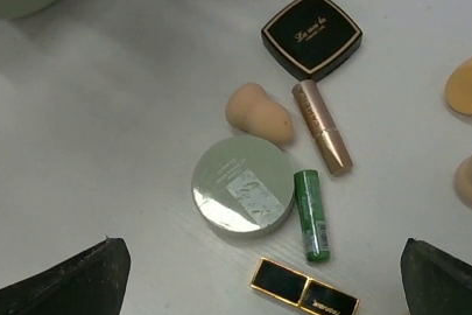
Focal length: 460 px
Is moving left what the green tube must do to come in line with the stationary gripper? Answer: Yes
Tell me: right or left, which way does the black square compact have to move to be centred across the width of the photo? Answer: Left
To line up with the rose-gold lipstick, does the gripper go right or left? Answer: Right
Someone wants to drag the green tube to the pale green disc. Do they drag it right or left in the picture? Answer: Left
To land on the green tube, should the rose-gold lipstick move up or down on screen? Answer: Down
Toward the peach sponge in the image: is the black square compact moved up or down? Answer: Down
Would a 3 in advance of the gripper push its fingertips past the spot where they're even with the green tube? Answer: No
